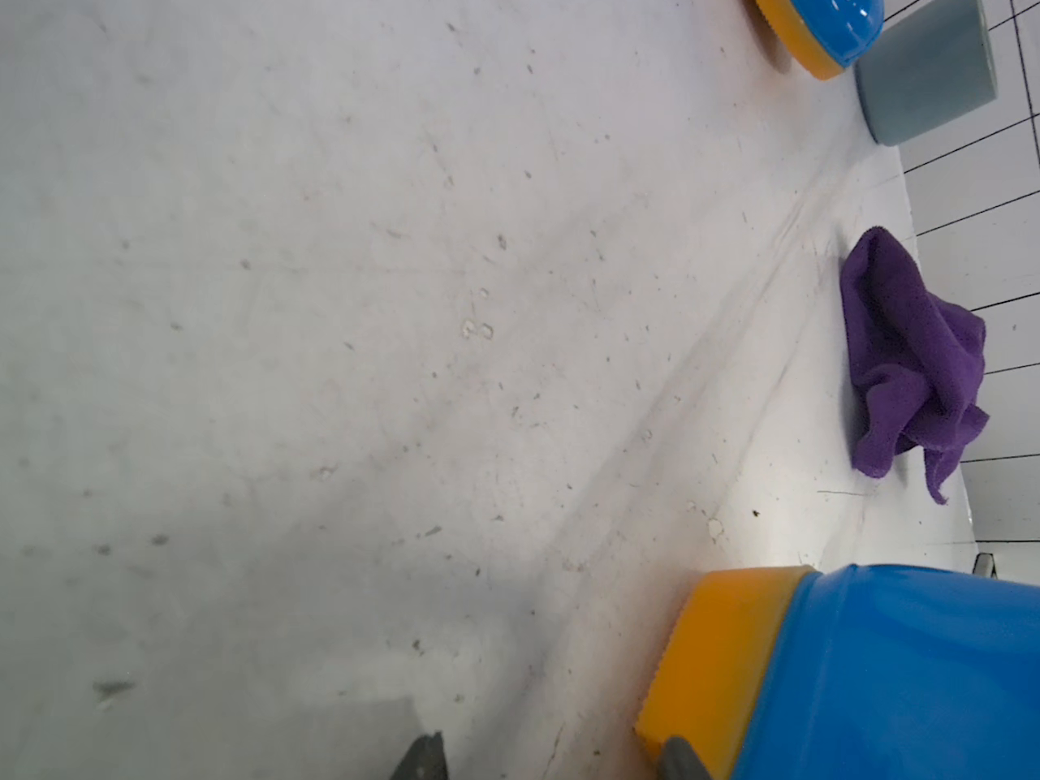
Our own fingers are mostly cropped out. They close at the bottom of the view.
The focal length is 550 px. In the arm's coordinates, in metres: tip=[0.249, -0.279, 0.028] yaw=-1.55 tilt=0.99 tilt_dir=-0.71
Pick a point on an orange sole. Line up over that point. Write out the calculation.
Orange sole: at (716, 662)
Going straight down, the gripper lands at: (481, 744)
Error right in the image ≈ 0.054 m
Error up in the image ≈ 0.010 m
Image right, in the arm's axes = (cos(yaw), sin(yaw)) = (cos(-1.55), sin(-1.55)) = (0.021, -1.000)
Image up, in the arm's axes = (-sin(yaw), cos(yaw)) = (1.000, 0.021)
Move = error right × image right + error up × image up = 0.054 × (0.021, -1.000) + 0.010 × (1.000, 0.021) = (0.011, -0.054) m
New position = tip + move = (0.249, -0.279) + (0.011, -0.054) = (0.260, -0.333) m
Length of the move = √(0.011² + (-0.054)²) = 0.055 m
Lined up to begin with (within 0.02 m)? 0.055 ≥ 0.02, so no
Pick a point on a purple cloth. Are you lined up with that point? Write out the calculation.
Purple cloth: at (910, 359)
Going straight down, the gripper lands at: (481, 744)
Error right in the image ≈ 0.272 m
Error up in the image ≈ 0.132 m
Image right, in the arm's axes = (cos(yaw), sin(yaw)) = (cos(-1.55), sin(-1.55)) = (0.021, -1.000)
Image up, in the arm's axes = (-sin(yaw), cos(yaw)) = (1.000, 0.021)
Move = error right × image right + error up × image up = 0.272 × (0.021, -1.000) + 0.132 × (1.000, 0.021) = (0.138, -0.269) m
New position = tip + move = (0.249, -0.279) + (0.138, -0.269) = (0.387, -0.548) m
Length of the move = √(0.138² + (-0.269)²) = 0.302 m
Lined up (within 0.02 m)? 0.302 ≥ 0.02, so no
